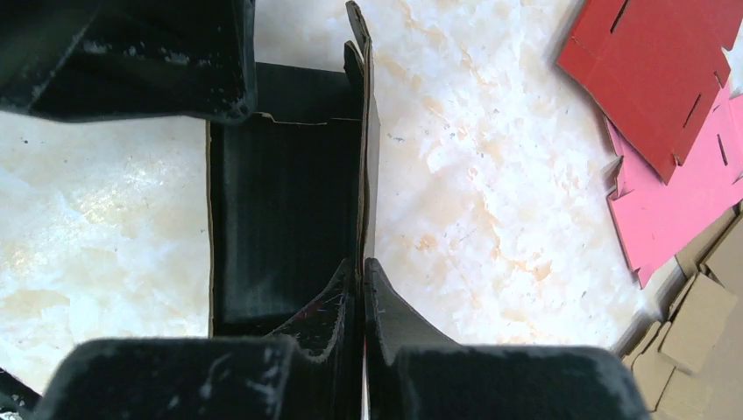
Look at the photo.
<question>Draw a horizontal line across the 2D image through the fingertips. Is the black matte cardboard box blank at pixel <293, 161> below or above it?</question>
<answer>above</answer>
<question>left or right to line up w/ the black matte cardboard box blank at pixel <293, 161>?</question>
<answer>left</answer>
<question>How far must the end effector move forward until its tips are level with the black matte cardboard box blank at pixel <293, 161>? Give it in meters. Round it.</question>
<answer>0.08 m</answer>
